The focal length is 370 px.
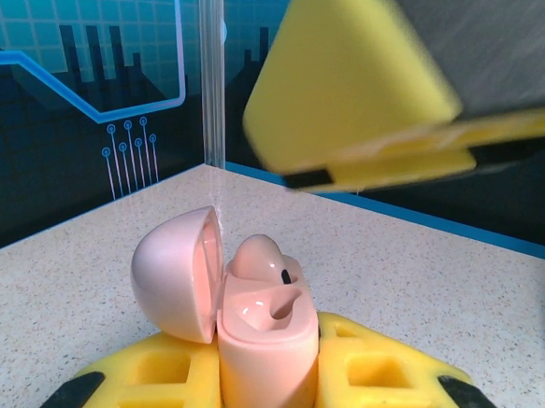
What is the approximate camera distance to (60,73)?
21.63 inches

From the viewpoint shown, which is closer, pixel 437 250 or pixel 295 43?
pixel 295 43

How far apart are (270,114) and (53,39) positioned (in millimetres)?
604

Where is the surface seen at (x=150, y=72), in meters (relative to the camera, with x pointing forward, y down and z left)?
(0.691, -0.253, 0.234)

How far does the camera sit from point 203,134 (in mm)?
862

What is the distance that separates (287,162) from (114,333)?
383 millimetres

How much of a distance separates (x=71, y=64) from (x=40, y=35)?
0.057m

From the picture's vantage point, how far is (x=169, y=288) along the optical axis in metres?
0.063

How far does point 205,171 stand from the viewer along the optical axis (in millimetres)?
816

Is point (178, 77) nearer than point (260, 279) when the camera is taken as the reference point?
No

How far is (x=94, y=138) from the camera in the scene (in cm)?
62.9

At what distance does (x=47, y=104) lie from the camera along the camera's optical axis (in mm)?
545

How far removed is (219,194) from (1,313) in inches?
15.47

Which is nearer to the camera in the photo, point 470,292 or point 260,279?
point 260,279

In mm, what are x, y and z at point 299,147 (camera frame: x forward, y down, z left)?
(71, -11, -5)

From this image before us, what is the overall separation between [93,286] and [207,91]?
515mm

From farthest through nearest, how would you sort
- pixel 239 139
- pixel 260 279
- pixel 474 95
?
pixel 239 139 → pixel 260 279 → pixel 474 95

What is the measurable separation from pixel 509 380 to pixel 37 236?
0.634 m

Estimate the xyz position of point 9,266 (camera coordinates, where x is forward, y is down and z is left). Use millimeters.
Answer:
(480, 85, 356)

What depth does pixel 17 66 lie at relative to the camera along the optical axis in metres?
0.499

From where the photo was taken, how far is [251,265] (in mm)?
89

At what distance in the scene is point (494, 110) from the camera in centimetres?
4.8

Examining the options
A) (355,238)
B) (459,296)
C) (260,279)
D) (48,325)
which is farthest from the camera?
(355,238)
